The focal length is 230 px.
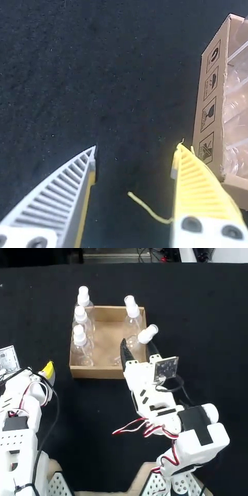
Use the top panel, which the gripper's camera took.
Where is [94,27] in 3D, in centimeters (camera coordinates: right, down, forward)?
(-3.2, -10.4, 25.5)

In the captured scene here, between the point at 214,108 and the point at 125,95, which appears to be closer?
the point at 214,108

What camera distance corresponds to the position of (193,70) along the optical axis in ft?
0.826

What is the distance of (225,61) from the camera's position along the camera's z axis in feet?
0.591

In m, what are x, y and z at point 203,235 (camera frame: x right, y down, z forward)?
(0.025, 0.035, 0.074)

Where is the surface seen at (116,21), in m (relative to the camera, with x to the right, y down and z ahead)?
(-0.008, -0.116, 0.265)

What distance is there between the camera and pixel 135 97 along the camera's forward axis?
8.74 inches

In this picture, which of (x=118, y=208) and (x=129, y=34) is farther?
(x=129, y=34)

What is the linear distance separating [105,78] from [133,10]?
0.109 m

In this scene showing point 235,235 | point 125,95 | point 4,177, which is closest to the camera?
point 235,235

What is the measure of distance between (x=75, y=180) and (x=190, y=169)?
55mm

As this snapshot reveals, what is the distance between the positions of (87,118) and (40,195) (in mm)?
116

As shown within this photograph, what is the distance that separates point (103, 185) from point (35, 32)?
0.548 feet

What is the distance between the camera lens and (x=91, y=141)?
194 millimetres

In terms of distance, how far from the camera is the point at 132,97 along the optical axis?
0.221 meters

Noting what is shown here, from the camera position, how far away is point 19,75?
210 mm

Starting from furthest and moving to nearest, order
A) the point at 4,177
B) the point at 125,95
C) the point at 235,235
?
1. the point at 125,95
2. the point at 4,177
3. the point at 235,235

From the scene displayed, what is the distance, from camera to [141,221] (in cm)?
17.2

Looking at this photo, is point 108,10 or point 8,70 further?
point 108,10

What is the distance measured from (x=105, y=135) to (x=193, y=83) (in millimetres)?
110

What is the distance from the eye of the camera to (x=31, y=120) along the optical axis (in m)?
0.193

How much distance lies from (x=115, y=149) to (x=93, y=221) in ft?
0.183

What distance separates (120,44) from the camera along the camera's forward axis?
0.250 m
